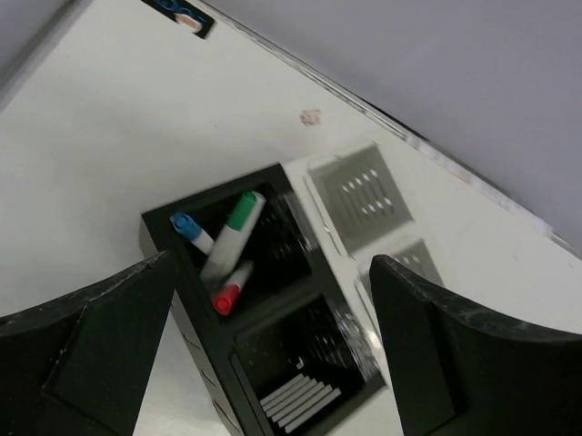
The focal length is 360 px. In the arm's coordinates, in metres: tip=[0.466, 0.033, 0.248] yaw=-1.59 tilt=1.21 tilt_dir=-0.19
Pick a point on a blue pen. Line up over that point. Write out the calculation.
Blue pen: at (183, 222)
Where the gripper would land: (183, 296)
Error right in the picture ≈ -0.025 m
Error up in the picture ≈ 0.036 m
Picture right, in the arm's axes = (cos(yaw), sin(yaw)) = (cos(-1.59), sin(-1.59)) = (-0.019, -1.000)
Picture up, in the arm's axes = (-sin(yaw), cos(yaw)) = (1.000, -0.019)
Move = error right * picture right + error up * picture up = -0.025 * (-0.019, -1.000) + 0.036 * (1.000, -0.019) = (0.036, 0.024) m
New position = tip + move = (0.466, 0.033) + (0.036, 0.024) = (0.502, 0.057) m
Length of the move = sqrt(0.036^2 + 0.024^2) = 0.043 m
Lined up already (within 0.02 m)? 0.043 >= 0.02, so no
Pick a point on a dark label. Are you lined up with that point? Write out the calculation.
Dark label: at (188, 20)
Where the gripper would land: (183, 296)
Error right in the picture ≈ -0.024 m
Error up in the picture ≈ 0.313 m
Picture right, in the arm's axes = (cos(yaw), sin(yaw)) = (cos(-1.59), sin(-1.59)) = (-0.019, -1.000)
Picture up, in the arm's axes = (-sin(yaw), cos(yaw)) = (1.000, -0.019)
Move = error right * picture right + error up * picture up = -0.024 * (-0.019, -1.000) + 0.313 * (1.000, -0.019) = (0.313, 0.018) m
New position = tip + move = (0.466, 0.033) + (0.313, 0.018) = (0.779, 0.051) m
Length of the move = sqrt(0.313^2 + 0.018^2) = 0.314 m
Lined up (within 0.02 m)? 0.314 >= 0.02, so no
